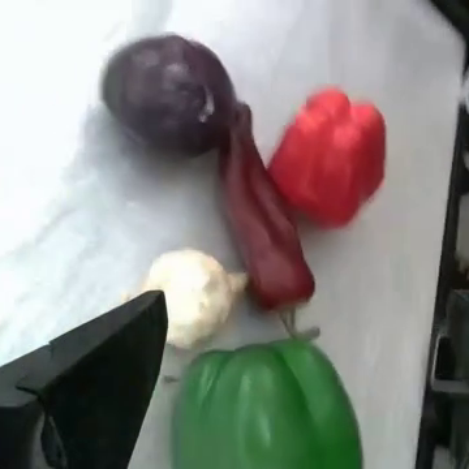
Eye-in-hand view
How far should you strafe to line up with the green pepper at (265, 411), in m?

Left by 0.012 metres.

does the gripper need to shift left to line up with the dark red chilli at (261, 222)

Yes.

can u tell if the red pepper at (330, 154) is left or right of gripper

Right.

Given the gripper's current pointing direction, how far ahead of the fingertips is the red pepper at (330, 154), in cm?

About 13.1 centimetres.

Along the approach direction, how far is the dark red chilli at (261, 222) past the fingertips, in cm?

About 12.1 centimetres.

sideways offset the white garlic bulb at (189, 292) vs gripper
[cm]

Left by 4.5 centimetres.

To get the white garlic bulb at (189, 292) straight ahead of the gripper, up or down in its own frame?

Down.

